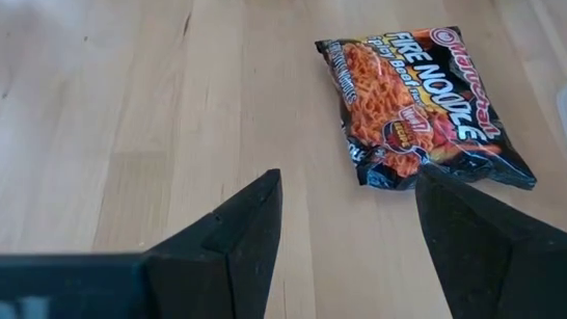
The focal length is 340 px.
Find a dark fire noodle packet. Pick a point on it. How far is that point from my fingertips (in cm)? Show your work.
Where the fingertips would meet: pixel (344, 188), depth: about 10.9 cm
Dark fire noodle packet: pixel (423, 105), depth: about 21.8 cm
Ahead = object depth - fingertip depth = 21.8 - 10.9 = 10.9 cm
Right of the fingertips: about 6.2 cm
Down from the fingertips: about -3.5 cm
Distance = sqrt(ahead^2 + right^2 + down^2) = sqrt(10.9^2 + 6.2^2 + (-3.5)^2) = 13.0 cm
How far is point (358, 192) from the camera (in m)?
0.227
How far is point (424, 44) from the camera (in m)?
0.245
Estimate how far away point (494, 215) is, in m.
0.070
